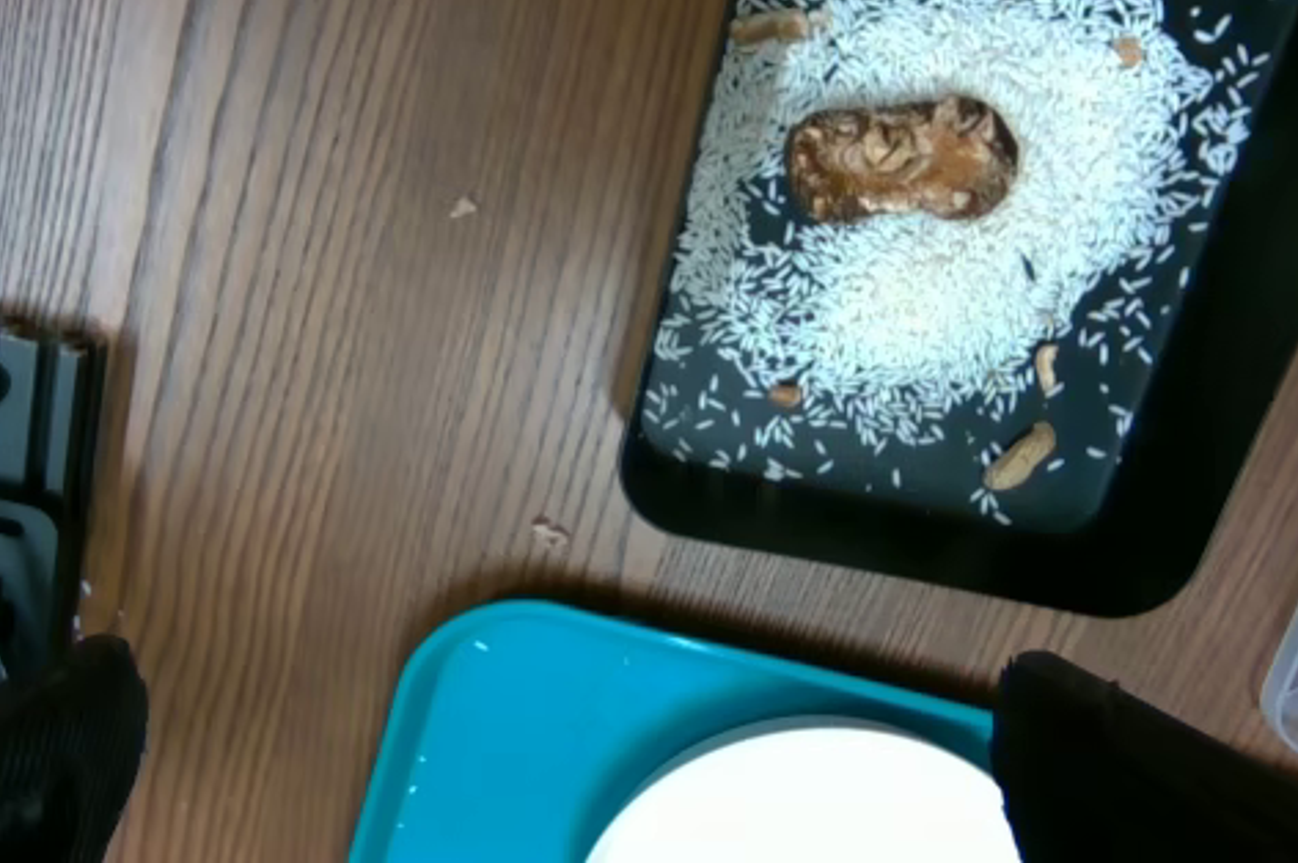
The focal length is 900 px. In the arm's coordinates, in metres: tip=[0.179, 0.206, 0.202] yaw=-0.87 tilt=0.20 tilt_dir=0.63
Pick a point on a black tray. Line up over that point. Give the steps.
Black tray: pixel (1098, 556)
Where the gripper would land: (560, 308)
Gap right in the image ≈ 0.188 m
Gap up in the image ≈ -0.083 m
Image right, in the arm's axes = (cos(yaw), sin(yaw)) = (cos(-0.87), sin(-0.87)) = (0.645, -0.764)
Image up, in the arm's axes = (-sin(yaw), cos(yaw)) = (0.764, 0.645)
Move = gap right × image right + gap up × image up = 0.188 × (0.645, -0.764) + (-0.083) × (0.764, 0.645) = (0.058, -0.197) m
New position = tip + move = (0.179, 0.206) + (0.058, -0.197) = (0.237, 0.009) m
Length of the move = √(0.058² + (-0.197)²) = 0.205 m
Lined up to begin with (within 0.02 m)? 0.205 ≥ 0.02, so no
